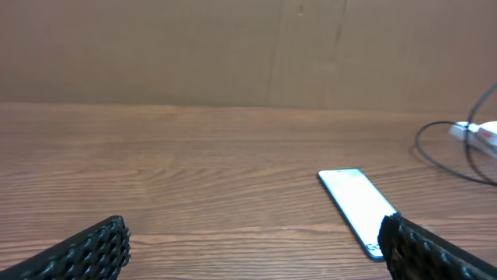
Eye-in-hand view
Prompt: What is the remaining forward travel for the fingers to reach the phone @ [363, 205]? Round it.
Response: approx. 20 centimetres

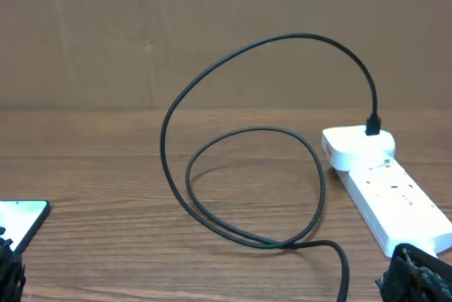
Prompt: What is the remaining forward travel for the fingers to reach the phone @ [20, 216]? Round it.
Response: approx. 24 centimetres

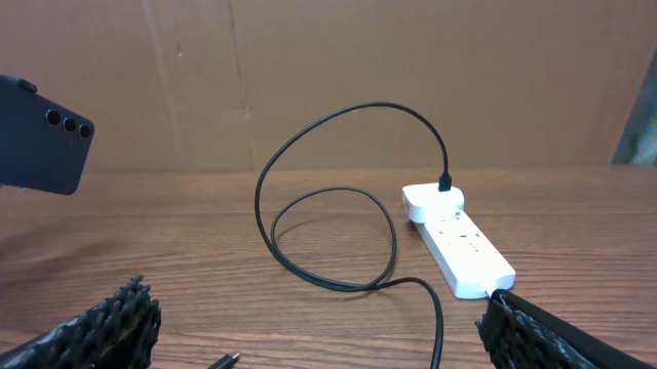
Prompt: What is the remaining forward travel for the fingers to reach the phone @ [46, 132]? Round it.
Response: approx. 20 centimetres

